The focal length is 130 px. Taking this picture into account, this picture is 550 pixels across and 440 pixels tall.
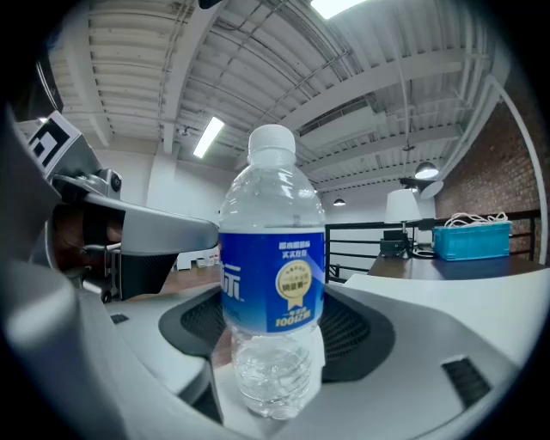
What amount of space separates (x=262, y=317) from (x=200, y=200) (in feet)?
11.094

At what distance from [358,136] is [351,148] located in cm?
81.7

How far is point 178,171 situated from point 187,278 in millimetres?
2357

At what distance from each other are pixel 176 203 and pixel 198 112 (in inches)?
76.66

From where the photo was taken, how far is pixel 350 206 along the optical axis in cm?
481.2

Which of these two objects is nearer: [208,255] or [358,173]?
[208,255]

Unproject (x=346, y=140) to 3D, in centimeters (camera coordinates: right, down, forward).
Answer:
(140.6, -153.1, 210.3)

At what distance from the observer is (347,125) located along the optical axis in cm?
167.7

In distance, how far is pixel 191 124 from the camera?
1.879 meters

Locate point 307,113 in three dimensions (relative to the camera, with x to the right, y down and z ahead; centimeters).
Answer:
(50.8, -162.7, 164.7)

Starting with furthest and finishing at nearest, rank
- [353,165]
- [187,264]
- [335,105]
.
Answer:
1. [353,165]
2. [187,264]
3. [335,105]

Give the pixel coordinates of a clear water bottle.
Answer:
(271, 283)

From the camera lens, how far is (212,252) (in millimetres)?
2818

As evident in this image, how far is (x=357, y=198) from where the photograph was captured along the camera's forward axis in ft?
15.142

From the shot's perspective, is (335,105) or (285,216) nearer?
(285,216)

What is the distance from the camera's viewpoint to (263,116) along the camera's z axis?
1.906 meters

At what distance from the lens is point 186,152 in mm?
2608

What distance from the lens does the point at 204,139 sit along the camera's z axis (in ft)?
5.705
